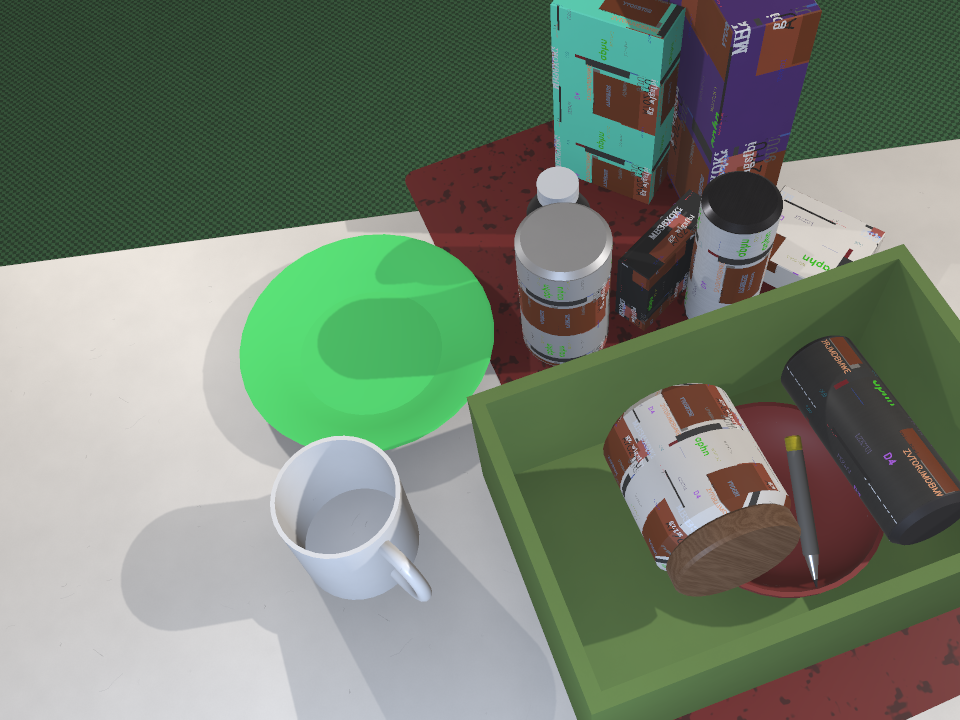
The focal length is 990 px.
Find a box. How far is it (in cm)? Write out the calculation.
Pixel: (615, 90)
Edge pixels: (553, 90), (674, 104)
Size in pixels = √((674 - 553)² + (104 - 90)²) = 122 px
Actual size ≈ 9.4 cm
Distance = focal length × actual size / size in pixels = 990 × 9.4 / 122 = 76.3 cm
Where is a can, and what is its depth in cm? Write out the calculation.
Pixel: (873, 440)
Edge pixels: (809, 343), (939, 532)
Size in pixels = √((939 - 809)² + (532 - 343)²) = 229 px
Actual size ≈ 13.9 cm
Distance = focal length × actual size / size in pixels = 990 × 13.9 / 229 = 60.1 cm
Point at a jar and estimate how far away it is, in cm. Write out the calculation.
Pixel: (700, 489)
Edge pixels: (654, 393), (748, 581)
Size in pixels = √((748 - 654)² + (581 - 393)²) = 210 px
Actual size ≈ 12.6 cm
Distance = focal length × actual size / size in pixels = 990 × 12.6 / 210 = 59.4 cm
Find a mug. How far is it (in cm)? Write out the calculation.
Pixel: (344, 515)
Edge pixels: (314, 442), (374, 596)
Size in pixels = √((374 - 314)² + (596 - 442)²) = 165 px
Actual size ≈ 11.3 cm
Distance = focal length × actual size / size in pixels = 990 × 11.3 / 165 = 67.8 cm
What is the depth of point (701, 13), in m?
0.662
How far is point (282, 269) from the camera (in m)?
0.822
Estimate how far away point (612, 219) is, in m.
0.818
